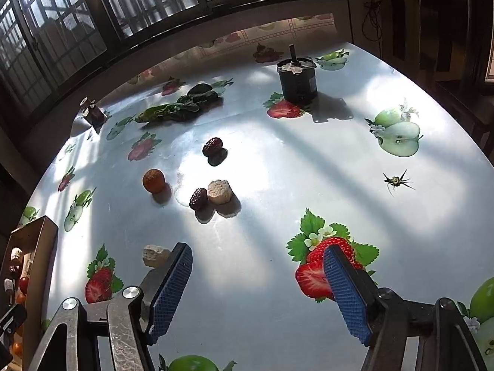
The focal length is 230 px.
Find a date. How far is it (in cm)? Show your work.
Position in the image: (199, 198)
Opposite edges: (193, 210), (206, 190)
Apparent span = √((206 − 193)² + (210 − 190)²) = 24 px
True span ≈ 2.7 cm
Distance = focal length × true span / apparent span = 230 × 2.7 / 24 = 25.9 cm
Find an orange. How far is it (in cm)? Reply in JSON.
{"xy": [153, 181], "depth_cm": 27.5}
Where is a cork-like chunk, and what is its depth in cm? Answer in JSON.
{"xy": [156, 255], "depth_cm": 20.1}
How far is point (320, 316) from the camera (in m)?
0.153
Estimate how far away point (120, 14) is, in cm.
91.0
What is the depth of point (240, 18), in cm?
95.5
